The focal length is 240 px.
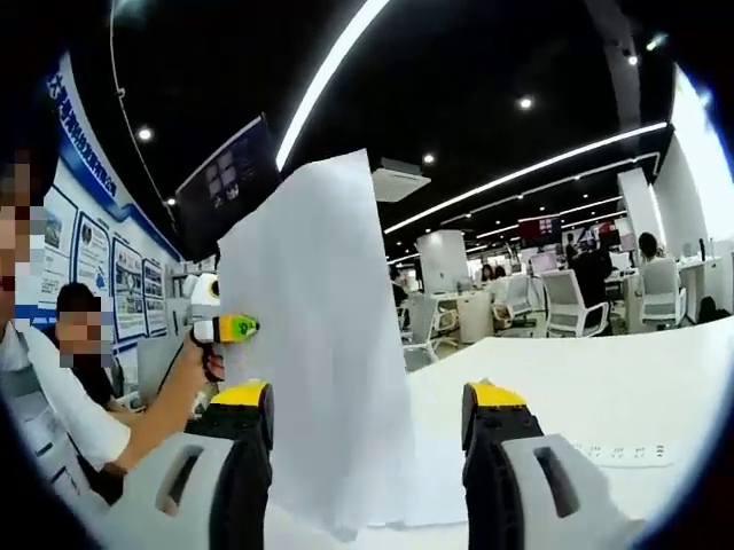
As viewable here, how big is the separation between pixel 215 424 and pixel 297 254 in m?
0.13

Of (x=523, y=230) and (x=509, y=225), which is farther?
(x=509, y=225)

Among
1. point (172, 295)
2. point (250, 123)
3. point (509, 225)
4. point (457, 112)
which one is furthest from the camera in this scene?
point (509, 225)

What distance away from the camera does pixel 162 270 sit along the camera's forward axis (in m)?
3.17

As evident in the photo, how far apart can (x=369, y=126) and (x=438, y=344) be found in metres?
3.30

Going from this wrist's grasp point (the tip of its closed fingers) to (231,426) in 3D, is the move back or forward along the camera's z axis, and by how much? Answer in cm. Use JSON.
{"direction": "back", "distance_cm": 6.0}

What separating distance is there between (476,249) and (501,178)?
2881mm

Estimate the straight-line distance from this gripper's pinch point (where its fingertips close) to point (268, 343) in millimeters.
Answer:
110

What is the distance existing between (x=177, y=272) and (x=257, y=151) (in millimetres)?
4902

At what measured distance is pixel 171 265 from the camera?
3.73 metres

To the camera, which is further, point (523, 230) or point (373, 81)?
point (523, 230)

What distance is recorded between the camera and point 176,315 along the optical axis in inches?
131.43

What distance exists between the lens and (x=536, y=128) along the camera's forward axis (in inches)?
89.64

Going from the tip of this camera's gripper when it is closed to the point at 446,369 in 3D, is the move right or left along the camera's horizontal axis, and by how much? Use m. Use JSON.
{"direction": "right", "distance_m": 0.239}

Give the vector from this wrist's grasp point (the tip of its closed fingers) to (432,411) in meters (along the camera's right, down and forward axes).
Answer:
(0.130, 0.234, 0.322)

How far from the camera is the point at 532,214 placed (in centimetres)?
534.9

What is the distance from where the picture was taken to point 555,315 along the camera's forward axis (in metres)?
1.65

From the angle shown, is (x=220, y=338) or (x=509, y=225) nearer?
(x=220, y=338)

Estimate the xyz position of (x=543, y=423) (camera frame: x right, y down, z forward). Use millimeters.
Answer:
(307, 254, 279)

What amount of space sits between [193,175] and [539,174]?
5.32 metres

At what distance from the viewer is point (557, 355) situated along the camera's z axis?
53.0 centimetres

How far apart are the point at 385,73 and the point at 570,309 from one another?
2635 mm

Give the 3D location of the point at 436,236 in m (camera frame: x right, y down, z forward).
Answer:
(1.655, -0.996, 5.575)

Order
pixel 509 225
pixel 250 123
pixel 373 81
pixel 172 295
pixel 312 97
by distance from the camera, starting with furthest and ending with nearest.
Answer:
1. pixel 509 225
2. pixel 172 295
3. pixel 373 81
4. pixel 312 97
5. pixel 250 123

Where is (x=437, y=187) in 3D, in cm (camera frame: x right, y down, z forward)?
(133.2, -172.5, 422.4)

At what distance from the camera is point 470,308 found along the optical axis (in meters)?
3.32

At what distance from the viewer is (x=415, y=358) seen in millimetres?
1989
